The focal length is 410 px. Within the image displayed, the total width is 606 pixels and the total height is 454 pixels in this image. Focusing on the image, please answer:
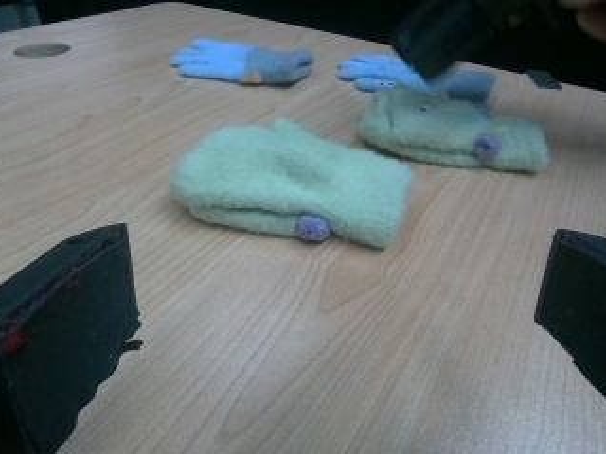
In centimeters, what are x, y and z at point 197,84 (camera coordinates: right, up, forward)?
(-8.8, 12.0, 34.2)

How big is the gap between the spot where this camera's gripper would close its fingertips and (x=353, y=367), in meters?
0.051

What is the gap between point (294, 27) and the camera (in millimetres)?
506

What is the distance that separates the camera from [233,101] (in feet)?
1.044

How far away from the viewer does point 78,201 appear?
0.685 ft

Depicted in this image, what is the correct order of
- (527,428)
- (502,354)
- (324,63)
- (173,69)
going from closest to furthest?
(527,428)
(502,354)
(173,69)
(324,63)

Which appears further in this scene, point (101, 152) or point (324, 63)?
point (324, 63)

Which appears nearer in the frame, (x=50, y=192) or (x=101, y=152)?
(x=50, y=192)

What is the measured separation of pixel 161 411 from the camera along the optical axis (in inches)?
4.98

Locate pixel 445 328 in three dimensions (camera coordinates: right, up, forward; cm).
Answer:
(5.5, -3.9, 15.8)

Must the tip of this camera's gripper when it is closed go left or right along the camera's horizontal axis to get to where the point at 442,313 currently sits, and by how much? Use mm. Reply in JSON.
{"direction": "right", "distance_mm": 47}

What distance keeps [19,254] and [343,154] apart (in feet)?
0.529

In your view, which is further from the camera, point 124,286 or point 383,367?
point 383,367

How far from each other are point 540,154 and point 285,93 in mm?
193

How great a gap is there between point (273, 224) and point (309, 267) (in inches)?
1.11

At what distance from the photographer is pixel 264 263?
0.591 feet

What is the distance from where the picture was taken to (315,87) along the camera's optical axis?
0.350 m

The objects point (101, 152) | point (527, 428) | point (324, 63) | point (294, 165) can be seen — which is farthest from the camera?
point (324, 63)

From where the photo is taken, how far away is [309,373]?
0.140 meters

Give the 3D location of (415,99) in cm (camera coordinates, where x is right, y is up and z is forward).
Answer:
(7.4, 8.5, 27.3)

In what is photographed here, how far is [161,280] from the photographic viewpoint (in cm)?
16.9

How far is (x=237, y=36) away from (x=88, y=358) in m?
0.454

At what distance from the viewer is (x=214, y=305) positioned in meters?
0.160

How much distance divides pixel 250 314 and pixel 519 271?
0.400 ft

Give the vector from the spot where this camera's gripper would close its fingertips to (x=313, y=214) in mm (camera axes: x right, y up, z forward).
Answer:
(-3, 13, 75)

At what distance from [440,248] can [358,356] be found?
76 millimetres

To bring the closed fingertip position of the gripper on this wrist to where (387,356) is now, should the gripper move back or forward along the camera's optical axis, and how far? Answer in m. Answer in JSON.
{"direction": "forward", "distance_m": 0.033}
